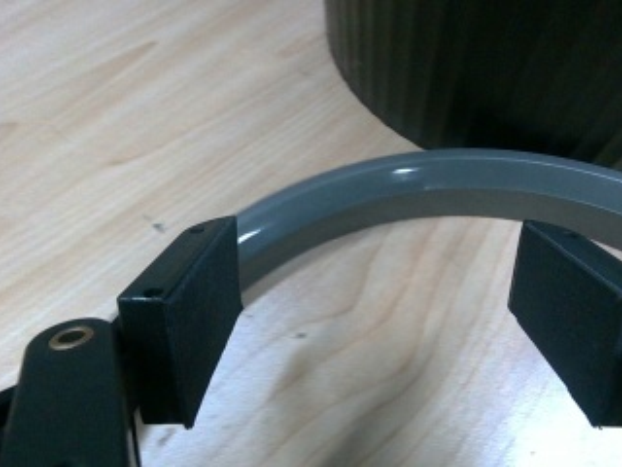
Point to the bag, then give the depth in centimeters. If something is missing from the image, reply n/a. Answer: n/a
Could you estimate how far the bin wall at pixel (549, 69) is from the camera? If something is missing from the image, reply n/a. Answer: ~11.4 cm
